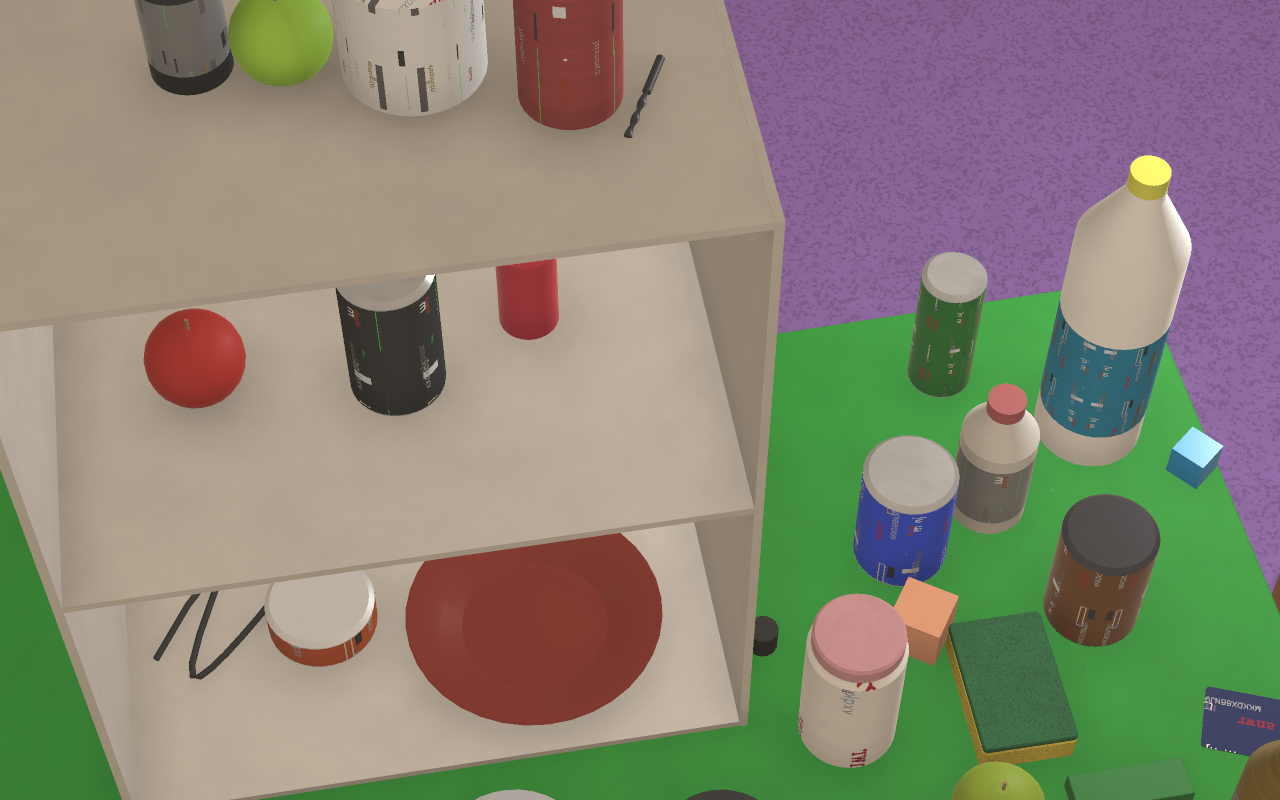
Q: What's the depth to the plate located at 535,627 in m? Roughly is fine. Digits only.
A: 1.9
Q: What's the depth to the block located at 1194,457 in m? Roughly is fine. Digits only.
A: 1.9
Q: What's the depth to the bottle located at 1113,319 in m? Roughly is fine. Digits only.
A: 1.8
